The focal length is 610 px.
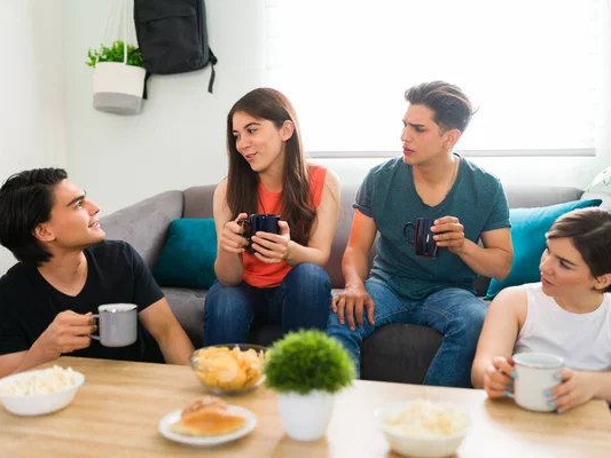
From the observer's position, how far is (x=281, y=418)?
3.36 ft

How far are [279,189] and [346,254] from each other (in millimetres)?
325

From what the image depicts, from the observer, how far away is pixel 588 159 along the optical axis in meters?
2.71

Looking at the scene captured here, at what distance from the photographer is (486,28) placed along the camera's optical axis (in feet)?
9.10

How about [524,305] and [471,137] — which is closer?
[524,305]

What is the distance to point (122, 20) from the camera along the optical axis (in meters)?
3.28

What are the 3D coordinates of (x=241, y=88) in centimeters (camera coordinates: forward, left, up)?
(314, 33, 72)

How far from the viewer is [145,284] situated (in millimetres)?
1735

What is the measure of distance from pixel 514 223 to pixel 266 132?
104cm

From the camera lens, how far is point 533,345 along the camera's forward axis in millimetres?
1455

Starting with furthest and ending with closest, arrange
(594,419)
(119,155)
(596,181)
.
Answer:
(119,155) → (596,181) → (594,419)

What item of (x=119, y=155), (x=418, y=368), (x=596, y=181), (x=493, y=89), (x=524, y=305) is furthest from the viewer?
(x=119, y=155)

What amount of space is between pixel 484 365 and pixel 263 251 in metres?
0.65

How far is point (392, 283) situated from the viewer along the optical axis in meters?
2.03

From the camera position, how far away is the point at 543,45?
2.71m

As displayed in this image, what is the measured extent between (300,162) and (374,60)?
1109mm

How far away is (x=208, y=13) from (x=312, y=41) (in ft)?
1.93

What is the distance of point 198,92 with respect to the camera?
320 centimetres

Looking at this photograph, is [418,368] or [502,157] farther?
[502,157]

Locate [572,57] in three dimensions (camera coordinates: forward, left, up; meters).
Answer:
(2.69, -1.19, 0.76)

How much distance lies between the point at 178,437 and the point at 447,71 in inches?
91.1

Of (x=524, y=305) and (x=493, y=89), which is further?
(x=493, y=89)

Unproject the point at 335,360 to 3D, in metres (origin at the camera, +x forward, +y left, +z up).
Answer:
(0.97, -0.05, -0.21)
